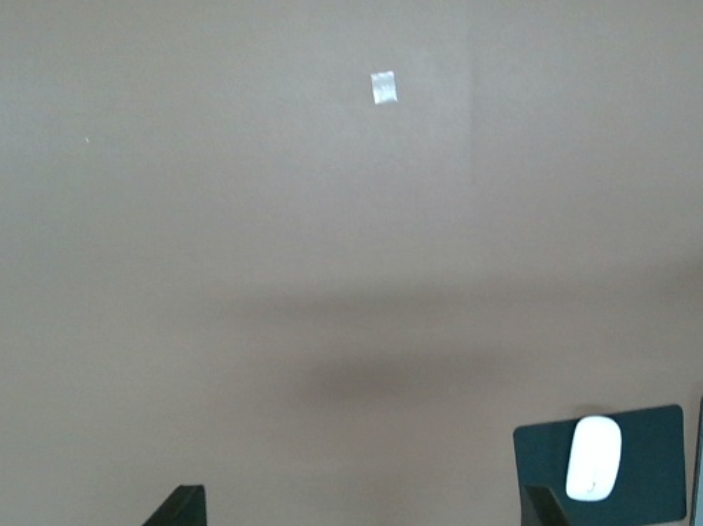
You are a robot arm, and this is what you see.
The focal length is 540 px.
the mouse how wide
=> Roughly 0.061 m.
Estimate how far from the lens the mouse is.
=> The camera is 0.642 m from the mouse.
